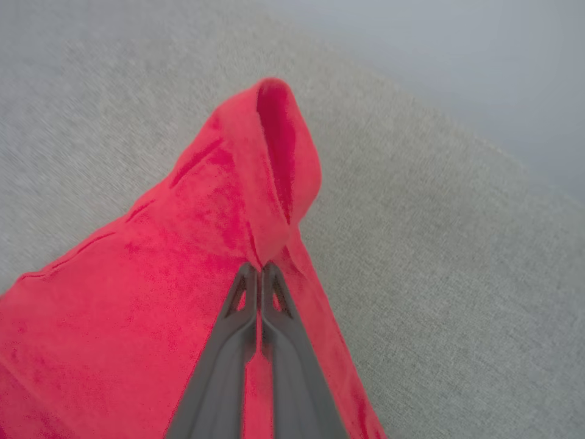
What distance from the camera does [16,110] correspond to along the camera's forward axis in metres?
0.194

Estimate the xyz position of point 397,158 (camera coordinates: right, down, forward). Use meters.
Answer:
(0.068, -0.040, 0.210)

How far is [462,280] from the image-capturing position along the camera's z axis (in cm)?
19.9

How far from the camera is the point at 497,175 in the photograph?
0.695ft

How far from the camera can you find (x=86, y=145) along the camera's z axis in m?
0.193

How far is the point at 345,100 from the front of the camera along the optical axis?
0.214m

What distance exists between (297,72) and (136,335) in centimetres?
20.1

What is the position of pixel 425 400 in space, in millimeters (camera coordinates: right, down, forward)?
(77, 106, 184)

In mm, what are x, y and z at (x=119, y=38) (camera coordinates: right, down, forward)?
(-129, -137, 210)

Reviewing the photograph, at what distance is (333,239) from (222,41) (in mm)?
165

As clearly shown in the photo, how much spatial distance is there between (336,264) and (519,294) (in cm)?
11.5

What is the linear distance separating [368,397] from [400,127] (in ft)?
0.561

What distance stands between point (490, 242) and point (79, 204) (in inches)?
10.61

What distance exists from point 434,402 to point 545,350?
0.252ft

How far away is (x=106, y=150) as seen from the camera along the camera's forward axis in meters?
0.194

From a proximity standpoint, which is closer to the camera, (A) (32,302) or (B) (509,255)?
(A) (32,302)

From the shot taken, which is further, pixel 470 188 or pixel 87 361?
pixel 470 188

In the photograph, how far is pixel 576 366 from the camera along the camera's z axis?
0.197m

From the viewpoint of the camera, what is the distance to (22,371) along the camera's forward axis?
16.5cm

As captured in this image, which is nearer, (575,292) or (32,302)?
(32,302)

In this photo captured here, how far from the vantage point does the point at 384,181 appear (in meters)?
0.206
